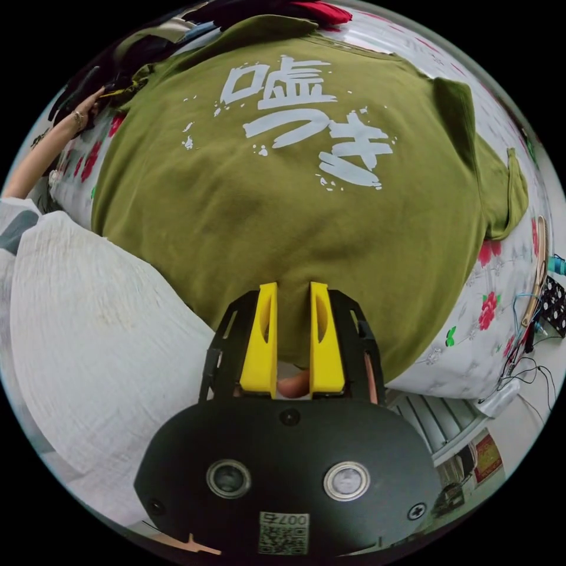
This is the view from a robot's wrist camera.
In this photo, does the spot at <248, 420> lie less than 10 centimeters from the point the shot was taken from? Yes
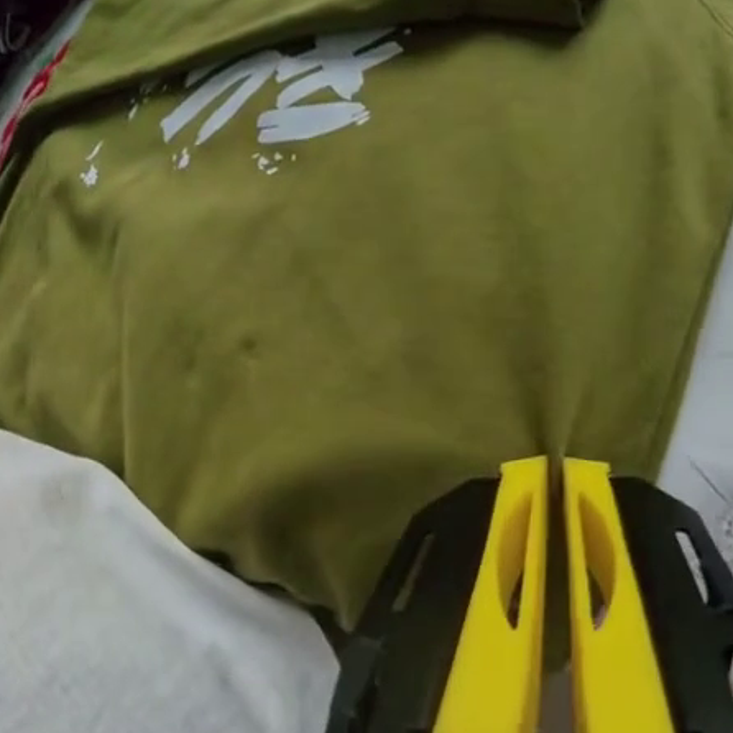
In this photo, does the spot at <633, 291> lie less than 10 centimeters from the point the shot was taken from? No
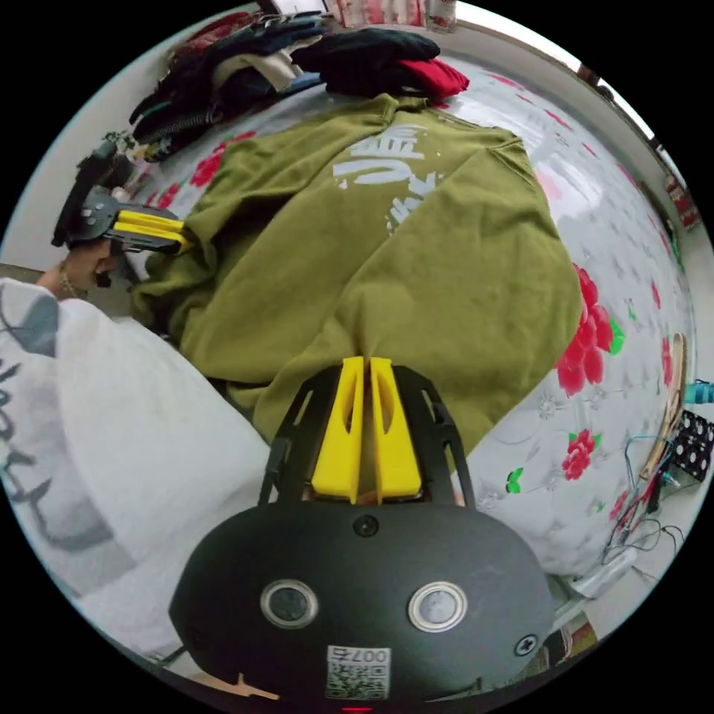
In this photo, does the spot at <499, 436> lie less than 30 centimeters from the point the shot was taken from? Yes
